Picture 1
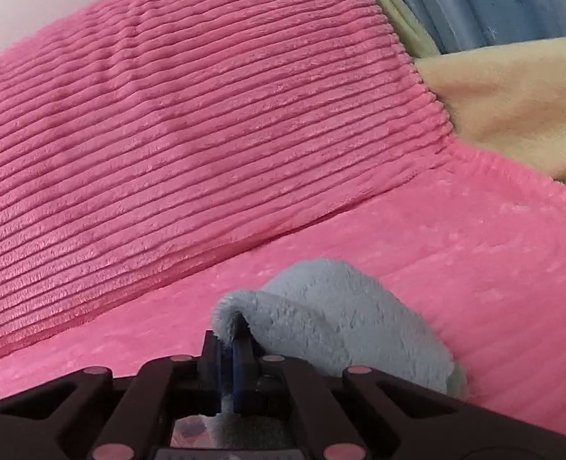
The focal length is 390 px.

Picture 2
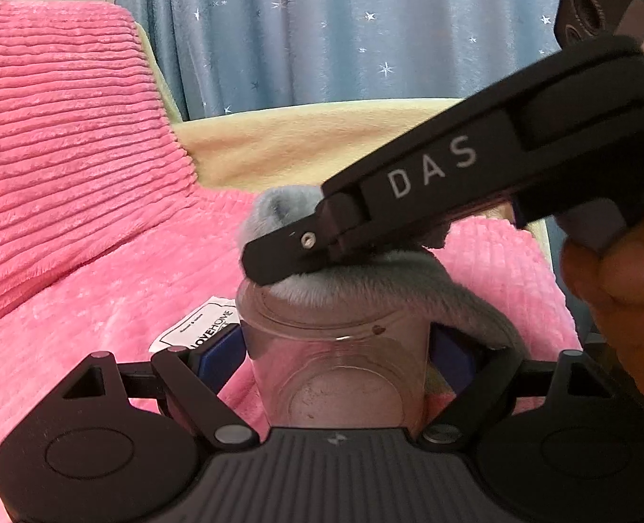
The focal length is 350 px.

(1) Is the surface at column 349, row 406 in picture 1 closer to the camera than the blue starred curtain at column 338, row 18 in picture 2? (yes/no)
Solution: Yes.
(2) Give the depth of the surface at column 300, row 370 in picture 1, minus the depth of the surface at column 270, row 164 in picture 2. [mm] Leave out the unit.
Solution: -584
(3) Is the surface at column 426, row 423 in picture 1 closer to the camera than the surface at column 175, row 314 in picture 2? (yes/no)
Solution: Yes.
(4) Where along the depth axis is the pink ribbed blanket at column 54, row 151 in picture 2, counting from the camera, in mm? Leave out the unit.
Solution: 408
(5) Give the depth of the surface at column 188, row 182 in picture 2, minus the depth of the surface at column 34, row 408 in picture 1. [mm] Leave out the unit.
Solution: 624
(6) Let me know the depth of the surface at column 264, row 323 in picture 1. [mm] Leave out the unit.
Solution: 116
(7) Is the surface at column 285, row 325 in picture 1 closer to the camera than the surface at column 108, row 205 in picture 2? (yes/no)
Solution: Yes.
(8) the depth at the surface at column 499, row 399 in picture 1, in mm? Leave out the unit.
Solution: 188
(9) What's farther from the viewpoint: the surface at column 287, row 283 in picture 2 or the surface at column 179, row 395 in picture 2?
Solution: surface at column 287, row 283 in picture 2
